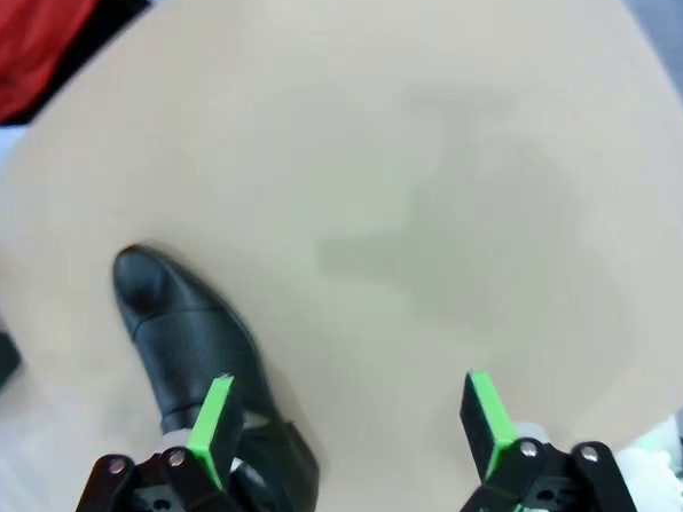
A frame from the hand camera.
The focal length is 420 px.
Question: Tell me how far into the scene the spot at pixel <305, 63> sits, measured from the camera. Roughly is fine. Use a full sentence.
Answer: The spot at pixel <305, 63> sits 12 inches from the camera.

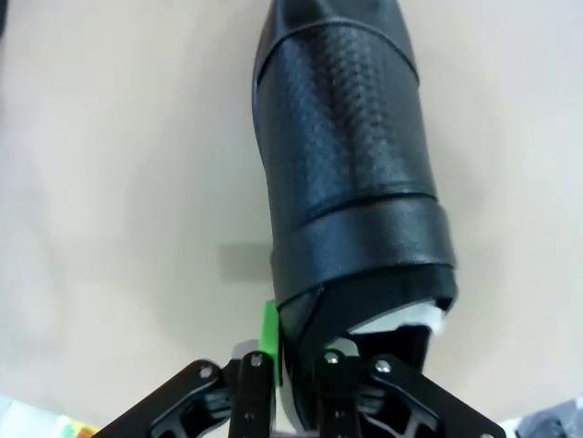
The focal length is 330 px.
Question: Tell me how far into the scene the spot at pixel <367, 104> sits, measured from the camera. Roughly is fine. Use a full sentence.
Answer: The spot at pixel <367, 104> sits 4 inches from the camera.

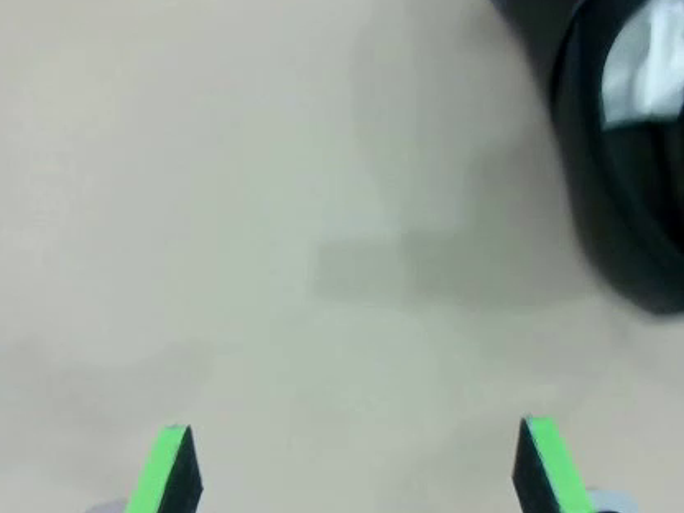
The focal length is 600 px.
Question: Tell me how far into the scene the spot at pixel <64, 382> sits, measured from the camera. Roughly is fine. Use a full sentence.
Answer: The spot at pixel <64, 382> sits 12 inches from the camera.

